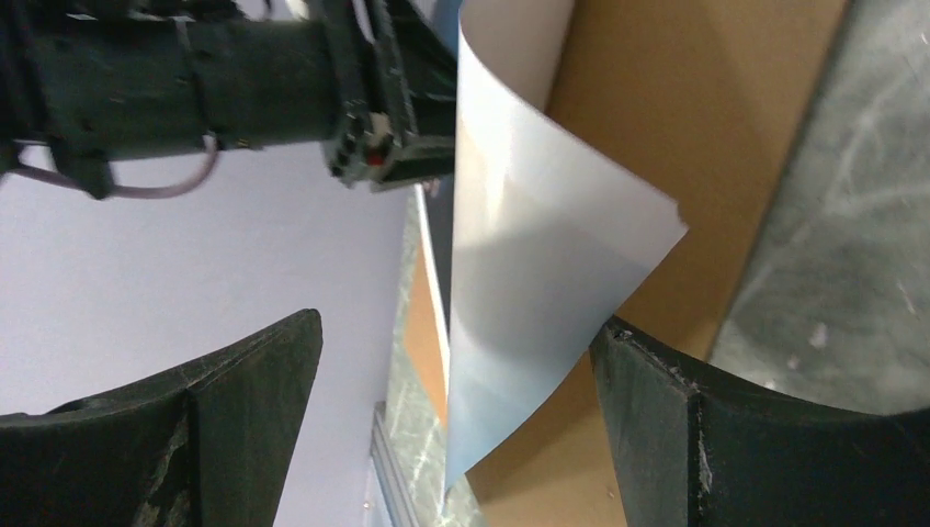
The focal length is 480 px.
The lateral offset of the paper at <566, 230> from the gripper fingertips is 3 centimetres right.
